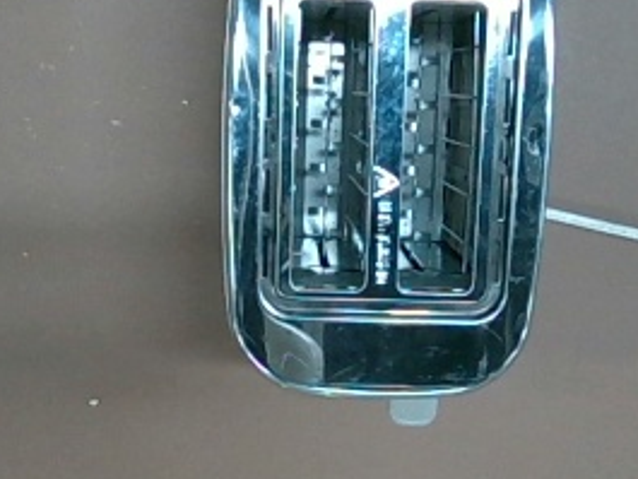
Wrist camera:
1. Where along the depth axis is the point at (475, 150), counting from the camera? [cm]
The camera is 47.4 cm from the point at (475, 150).
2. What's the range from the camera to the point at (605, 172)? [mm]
Looks like 632 mm.
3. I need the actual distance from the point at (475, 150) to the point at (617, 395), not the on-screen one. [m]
I get 0.273 m.
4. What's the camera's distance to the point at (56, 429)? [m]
Somewhere near 0.651 m.
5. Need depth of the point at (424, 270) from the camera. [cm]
That's 53.1 cm.
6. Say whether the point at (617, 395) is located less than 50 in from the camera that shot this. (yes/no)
yes
